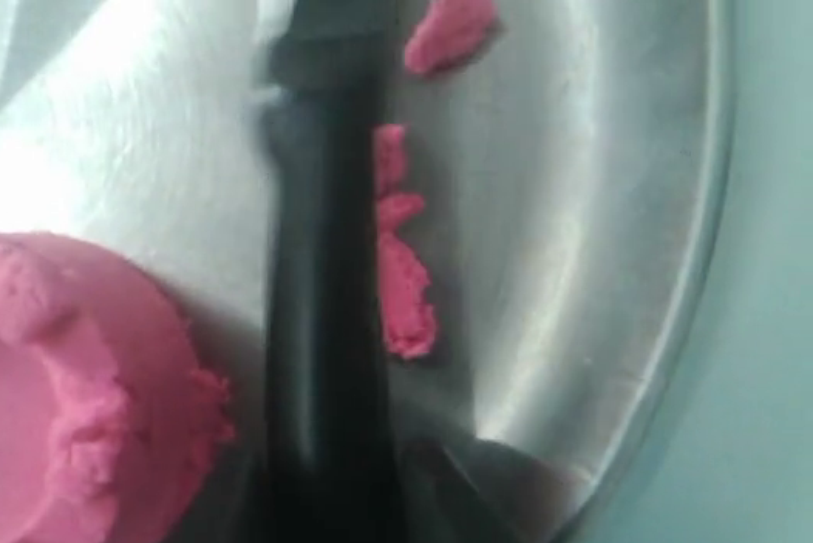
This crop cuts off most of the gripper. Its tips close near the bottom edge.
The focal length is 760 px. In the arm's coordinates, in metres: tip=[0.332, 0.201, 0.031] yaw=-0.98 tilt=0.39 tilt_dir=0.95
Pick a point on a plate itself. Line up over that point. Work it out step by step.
Plate itself: pixel (535, 232)
Spot straight below the gripper: (312, 533)
Error right in the image ≈ 0.036 m
Error up in the image ≈ 0.050 m
Image right, in the arm's axes = (cos(yaw), sin(yaw)) = (cos(-0.98), sin(-0.98)) = (0.557, -0.830)
Image up, in the arm's axes = (-sin(yaw), cos(yaw)) = (0.830, 0.557)
Move = error right × image right + error up × image up = 0.036 × (0.557, -0.830) + 0.050 × (0.830, 0.557) = (0.062, -0.002) m
Goal = tip + move = (0.332, 0.201) + (0.062, -0.002) = (0.394, 0.199) m
Length of the move = √(0.062² + (-0.002)²) = 0.062 m
Lined up to begin with (within 0.02 m)? 0.062 ≥ 0.02, so no
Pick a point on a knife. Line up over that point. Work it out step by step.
Knife: pixel (326, 310)
Spot straight below the gripper: (312, 533)
Error right in the image ≈ 0.002 m
Error up in the image ≈ 0.036 m
Image right, in the arm's axes = (cos(yaw), sin(yaw)) = (cos(-0.98), sin(-0.98)) = (0.557, -0.830)
Image up, in the arm's axes = (-sin(yaw), cos(yaw)) = (0.830, 0.557)
Move = error right × image right + error up × image up = 0.002 × (0.557, -0.830) + 0.036 × (0.830, 0.557) = (0.031, 0.018) m
Goal = tip + move = (0.332, 0.201) + (0.031, 0.018) = (0.363, 0.219) m
Length of the move = √(0.031² + 0.018²) = 0.036 m
Lined up to begin with (within 0.02 m)? 0.036 ≥ 0.02, so no
